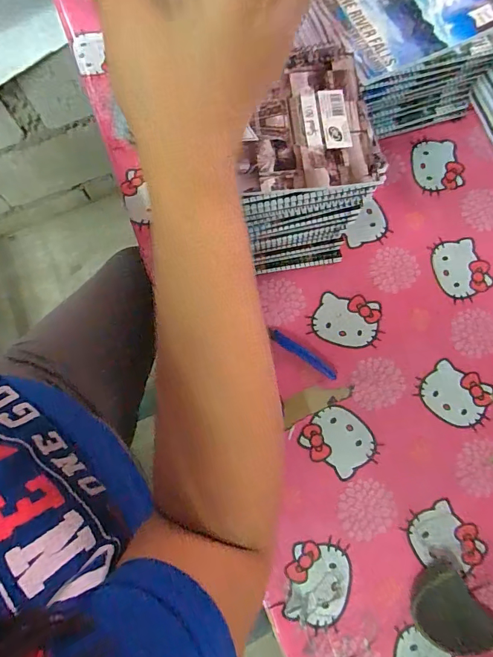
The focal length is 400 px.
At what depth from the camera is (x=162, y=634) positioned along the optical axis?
18.1cm

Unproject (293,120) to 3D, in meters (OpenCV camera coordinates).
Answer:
(0.044, -0.195, 0.372)

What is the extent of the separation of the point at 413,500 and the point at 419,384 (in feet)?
0.442

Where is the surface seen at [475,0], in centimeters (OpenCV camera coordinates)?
(27.7, -39.7, 48.2)

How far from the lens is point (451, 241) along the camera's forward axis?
0.533m

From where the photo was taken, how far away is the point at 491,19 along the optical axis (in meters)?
0.471

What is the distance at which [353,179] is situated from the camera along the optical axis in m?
0.348

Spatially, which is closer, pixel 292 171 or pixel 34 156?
pixel 292 171

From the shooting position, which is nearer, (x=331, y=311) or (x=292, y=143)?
(x=292, y=143)

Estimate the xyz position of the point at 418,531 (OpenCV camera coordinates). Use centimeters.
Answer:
(19.3, 22.8, 44.6)

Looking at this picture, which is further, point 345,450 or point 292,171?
point 345,450

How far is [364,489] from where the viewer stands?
18.10 inches

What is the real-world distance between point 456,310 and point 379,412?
16.9 cm

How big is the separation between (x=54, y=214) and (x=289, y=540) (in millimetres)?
1233

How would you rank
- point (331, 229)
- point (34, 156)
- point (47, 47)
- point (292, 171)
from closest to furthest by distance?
1. point (292, 171)
2. point (331, 229)
3. point (47, 47)
4. point (34, 156)

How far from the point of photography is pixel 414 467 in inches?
18.30

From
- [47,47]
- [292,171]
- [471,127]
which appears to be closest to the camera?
[292,171]

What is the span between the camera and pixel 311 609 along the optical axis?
1.400ft

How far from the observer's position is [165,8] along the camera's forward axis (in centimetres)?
16.0

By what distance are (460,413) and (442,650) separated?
9.64 inches

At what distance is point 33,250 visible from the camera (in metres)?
1.296

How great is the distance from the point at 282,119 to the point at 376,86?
188mm

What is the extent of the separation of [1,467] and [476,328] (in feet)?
1.702
